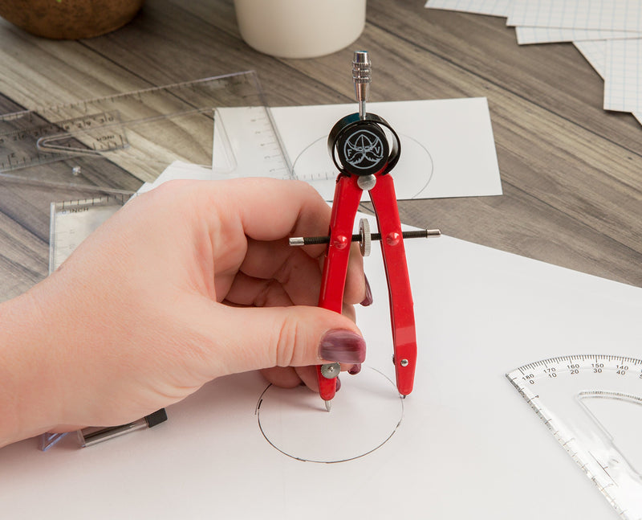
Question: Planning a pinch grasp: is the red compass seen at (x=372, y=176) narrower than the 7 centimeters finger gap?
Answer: Yes

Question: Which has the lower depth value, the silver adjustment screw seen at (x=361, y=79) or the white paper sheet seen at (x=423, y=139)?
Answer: The silver adjustment screw

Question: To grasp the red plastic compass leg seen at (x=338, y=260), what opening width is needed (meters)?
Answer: 0.008 meters

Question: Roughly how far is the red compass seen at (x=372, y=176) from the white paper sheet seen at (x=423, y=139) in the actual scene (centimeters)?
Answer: 19.6 centimeters

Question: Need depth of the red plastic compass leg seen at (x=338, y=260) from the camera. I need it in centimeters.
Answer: 40.5 centimeters

